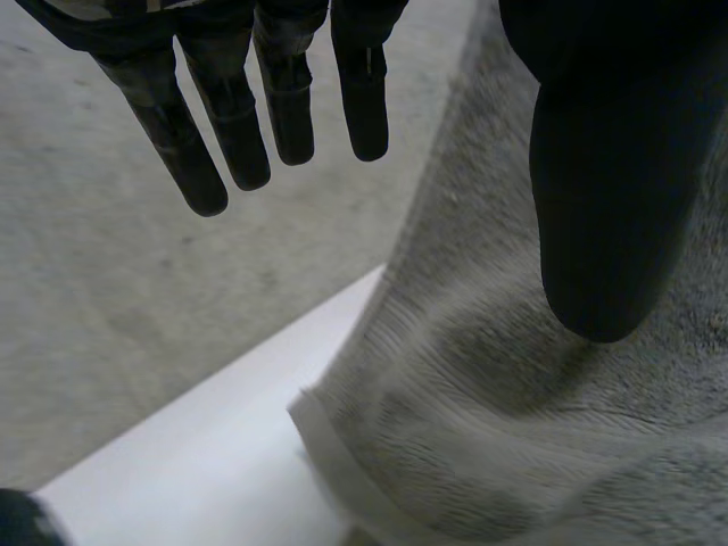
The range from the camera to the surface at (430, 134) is 0.877 meters.
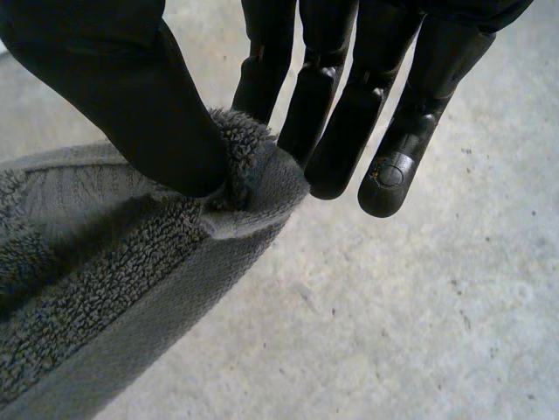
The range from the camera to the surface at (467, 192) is 0.780 meters.
